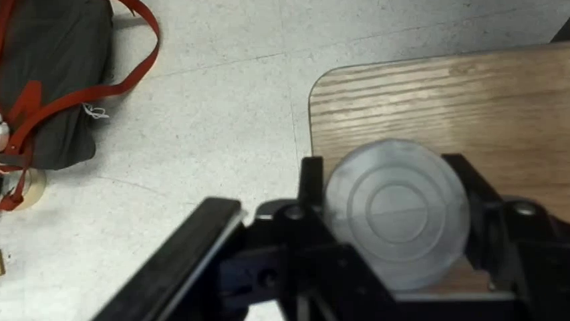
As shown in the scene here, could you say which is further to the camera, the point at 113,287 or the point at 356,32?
the point at 113,287

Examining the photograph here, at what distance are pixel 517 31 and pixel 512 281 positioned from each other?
87.5 cm

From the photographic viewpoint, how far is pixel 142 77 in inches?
40.65

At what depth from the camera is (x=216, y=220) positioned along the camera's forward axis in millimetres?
118

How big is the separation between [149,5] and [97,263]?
0.548 metres

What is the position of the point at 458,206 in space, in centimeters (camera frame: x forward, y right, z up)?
(14.6, 5.2, -1.4)

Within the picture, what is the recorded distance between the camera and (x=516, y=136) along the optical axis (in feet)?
0.669

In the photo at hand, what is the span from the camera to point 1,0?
3.071 feet

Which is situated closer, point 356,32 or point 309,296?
point 309,296

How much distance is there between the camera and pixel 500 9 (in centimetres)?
86.8

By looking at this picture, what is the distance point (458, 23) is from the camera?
883 mm

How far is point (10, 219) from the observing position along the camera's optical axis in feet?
3.507

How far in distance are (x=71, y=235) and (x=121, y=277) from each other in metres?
0.145

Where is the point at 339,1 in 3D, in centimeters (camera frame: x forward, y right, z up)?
(94.4, 10.6, 31.3)

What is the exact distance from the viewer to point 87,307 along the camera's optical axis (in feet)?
3.294

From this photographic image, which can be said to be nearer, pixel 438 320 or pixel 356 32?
pixel 438 320

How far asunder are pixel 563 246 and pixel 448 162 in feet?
0.196

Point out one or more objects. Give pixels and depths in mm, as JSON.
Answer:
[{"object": "block", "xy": [397, 216], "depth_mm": 146}]
